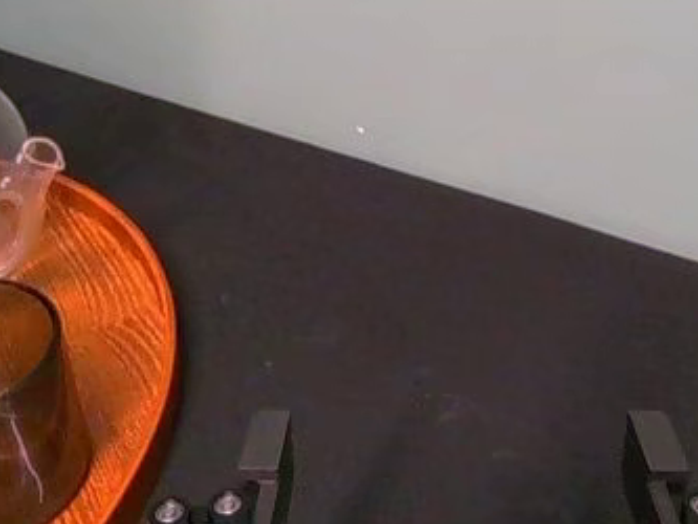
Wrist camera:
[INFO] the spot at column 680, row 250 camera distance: 40.8 cm
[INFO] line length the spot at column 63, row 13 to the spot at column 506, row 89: 30.6 cm
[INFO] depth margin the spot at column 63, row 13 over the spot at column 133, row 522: 25.9 cm
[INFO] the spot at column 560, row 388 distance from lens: 33.3 cm
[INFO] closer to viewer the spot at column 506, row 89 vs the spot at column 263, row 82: The spot at column 506, row 89
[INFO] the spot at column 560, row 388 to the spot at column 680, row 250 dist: 12.5 cm
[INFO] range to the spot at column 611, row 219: 41.8 cm
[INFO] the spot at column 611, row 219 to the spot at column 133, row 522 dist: 26.7 cm
